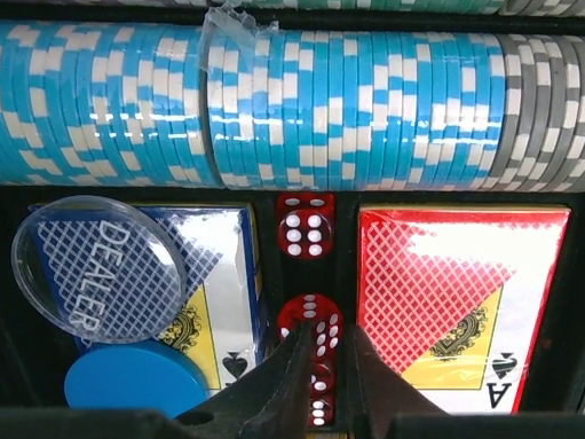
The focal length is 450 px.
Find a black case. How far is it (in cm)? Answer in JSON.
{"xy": [28, 355], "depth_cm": 14.3}
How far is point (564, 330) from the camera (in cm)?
15.3
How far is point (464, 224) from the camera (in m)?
0.136
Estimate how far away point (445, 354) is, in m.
0.162
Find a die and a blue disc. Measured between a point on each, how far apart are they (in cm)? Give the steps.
Die: pixel (305, 214), depth ~ 13.4 cm
Blue disc: pixel (144, 375), depth ~ 15.5 cm
Gap in the image plane ~ 7.8 cm
Depth gap = 15.5 - 13.4 = 2.1 cm
Straight-line distance = sqrt(gap in the image plane**2 + depth gap**2) = sqrt(7.8**2 + 2.1**2) = 8.1 cm
